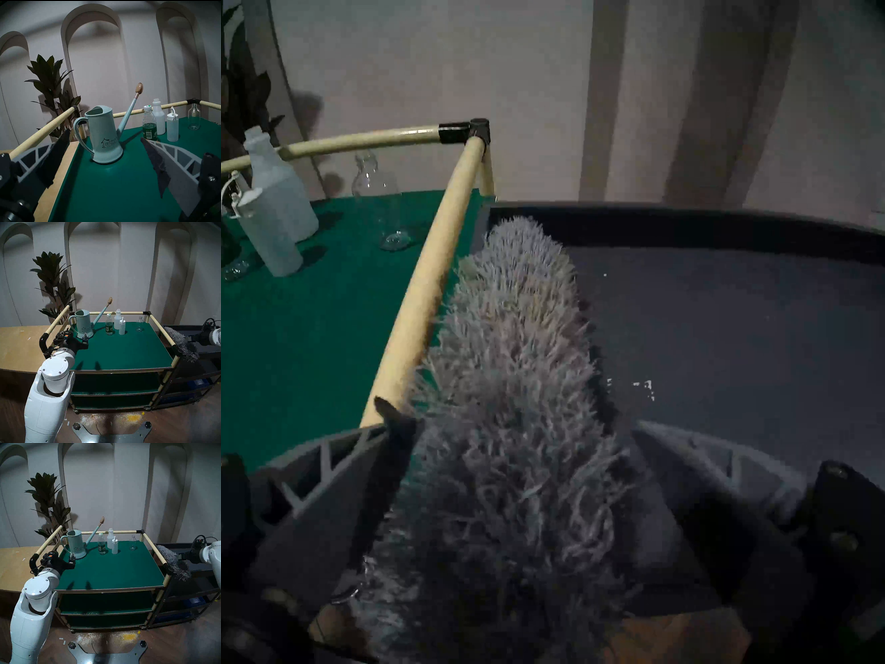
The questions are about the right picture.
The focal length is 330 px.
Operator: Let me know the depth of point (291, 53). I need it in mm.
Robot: 981
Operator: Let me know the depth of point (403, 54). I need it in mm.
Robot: 1096
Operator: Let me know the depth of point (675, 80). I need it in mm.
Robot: 1274
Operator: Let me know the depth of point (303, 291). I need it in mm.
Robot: 400
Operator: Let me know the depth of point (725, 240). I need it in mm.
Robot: 382
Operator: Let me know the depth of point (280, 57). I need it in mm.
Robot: 979
